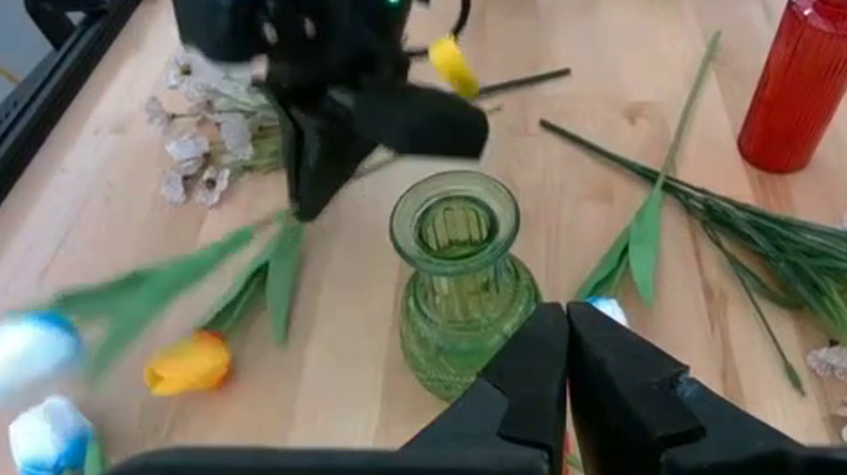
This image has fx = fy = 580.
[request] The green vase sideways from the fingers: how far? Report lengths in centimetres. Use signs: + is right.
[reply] -2.9
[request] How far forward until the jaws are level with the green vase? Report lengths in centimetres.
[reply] 12.4
